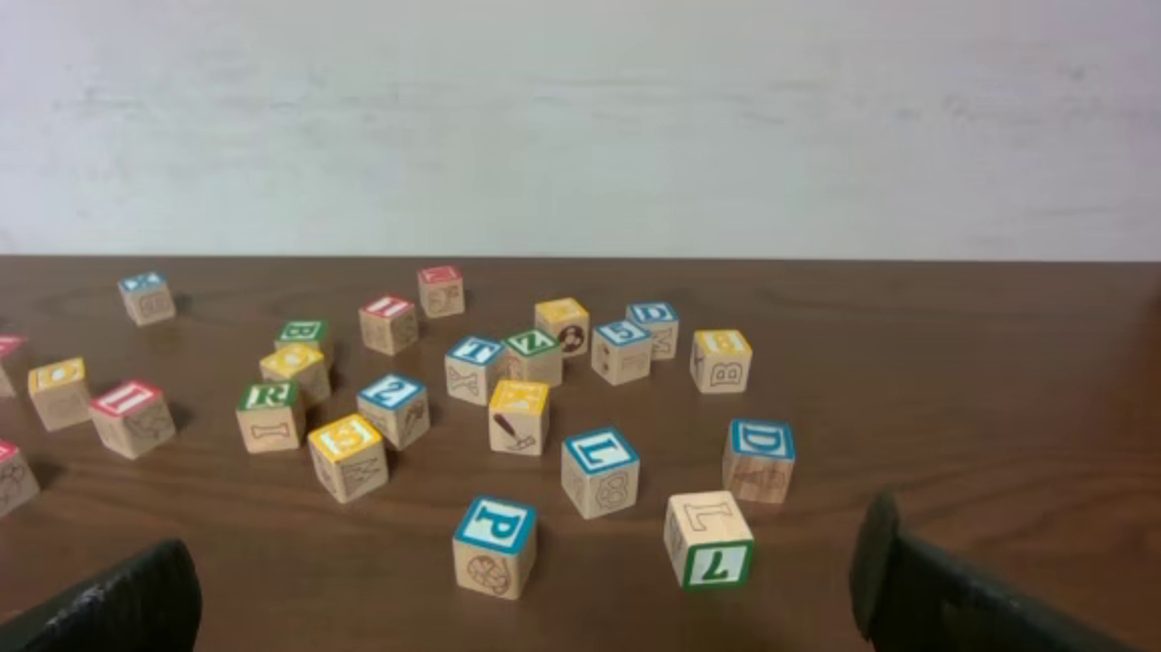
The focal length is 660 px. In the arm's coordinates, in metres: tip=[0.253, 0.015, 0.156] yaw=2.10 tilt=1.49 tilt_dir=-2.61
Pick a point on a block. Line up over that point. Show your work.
Block: at (493, 544)
Where the gripper would land: below the picture
Gap right in the picture ≈ -0.017 m
Gap up in the picture ≈ 0.141 m
Picture right, in the arm's axes = (cos(yaw), sin(yaw)) = (cos(2.10), sin(2.10)) = (-0.505, 0.863)
Picture up, in the arm's axes = (-sin(yaw), cos(yaw)) = (-0.863, -0.505)
Move = gap right · picture right + gap up · picture up = -0.017 · (-0.505, 0.863) + 0.141 · (-0.863, -0.505) = (-0.113, -0.086) m
Target = tip + move = (0.253, 0.015) + (-0.113, -0.086) = (0.140, -0.071) m
Length of the move = √((-0.113)² + (-0.086)²) = 0.142 m
Lined up before moving (within 0.02 m)? 0.142 ≥ 0.02, so no
